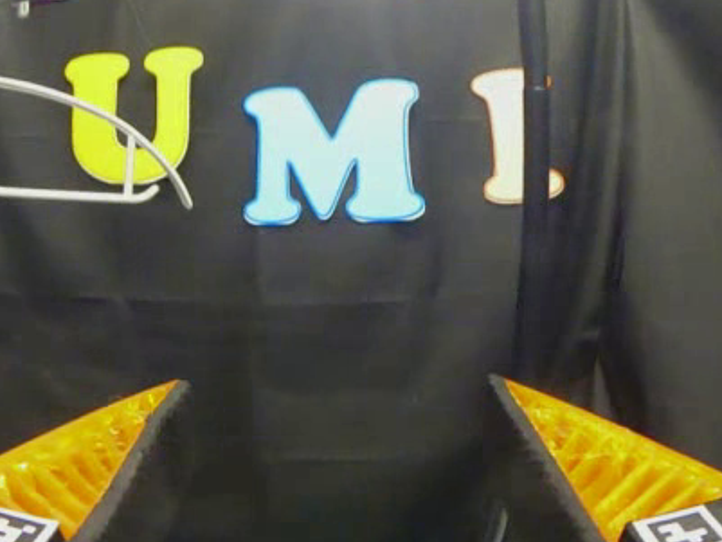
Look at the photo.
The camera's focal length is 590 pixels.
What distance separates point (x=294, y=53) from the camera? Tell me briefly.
Looks like 1076 mm.
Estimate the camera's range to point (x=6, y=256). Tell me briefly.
Maybe 1042 mm.
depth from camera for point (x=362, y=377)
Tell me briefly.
Roughly 1115 mm.
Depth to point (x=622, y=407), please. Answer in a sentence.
It's roughly 990 mm from the lens.
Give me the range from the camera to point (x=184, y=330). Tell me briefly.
Roughly 1099 mm from the viewpoint.
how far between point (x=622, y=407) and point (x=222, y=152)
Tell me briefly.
approx 956 mm
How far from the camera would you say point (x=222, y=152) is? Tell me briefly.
Maybe 1087 mm.
